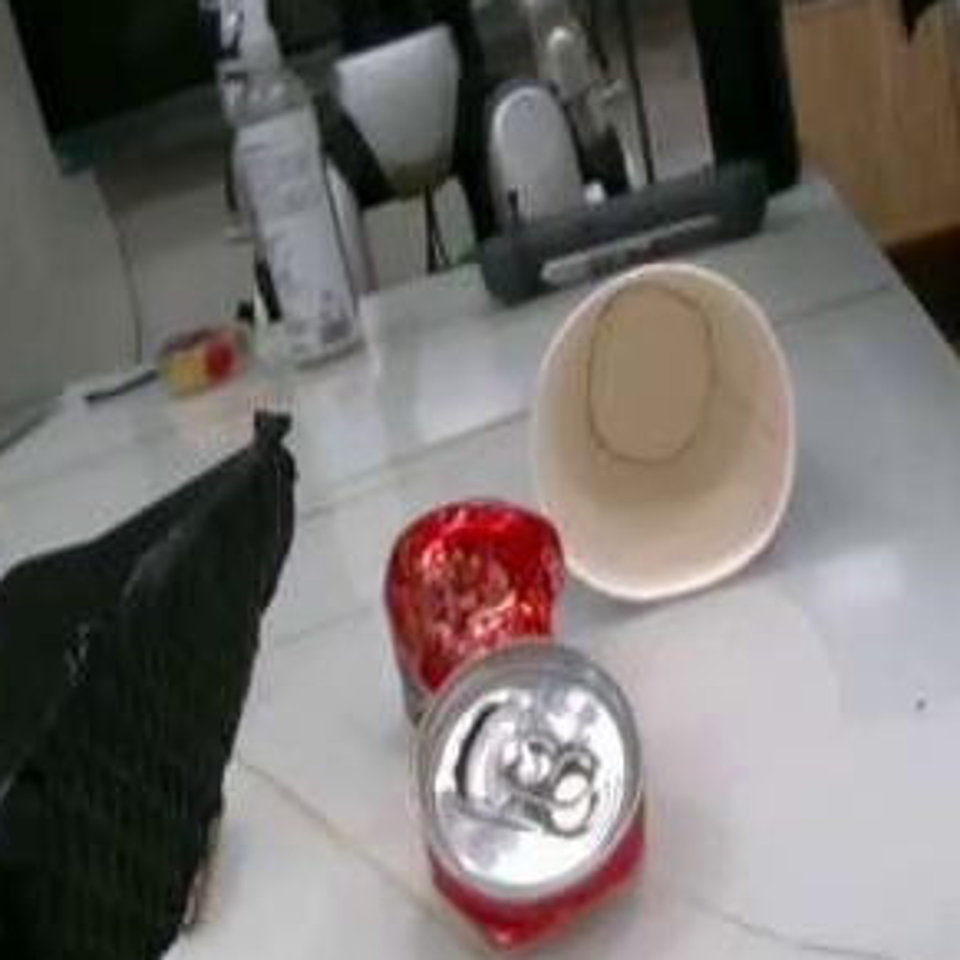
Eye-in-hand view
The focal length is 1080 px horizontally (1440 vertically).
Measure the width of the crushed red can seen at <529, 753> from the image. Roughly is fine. 2 inches.
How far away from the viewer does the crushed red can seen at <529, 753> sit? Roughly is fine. 9 inches.
